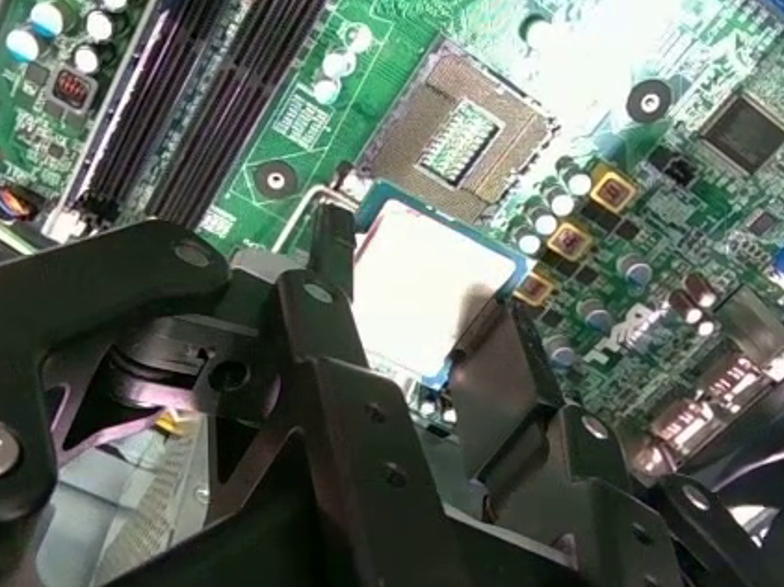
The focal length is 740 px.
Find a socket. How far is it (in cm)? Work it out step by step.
Position in the image: (459, 125)
Edge pixels: (401, 101), (512, 175)
Size in the image = √((512 - 401)² + (175 - 101)²) = 133 px
Real size ≈ 3.8 cm
Distance = focal length · real size / size in the image = 740 · 3.8 / 133 = 21.1 cm
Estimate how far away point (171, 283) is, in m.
0.099
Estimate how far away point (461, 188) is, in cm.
21.1
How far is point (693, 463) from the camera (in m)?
0.205
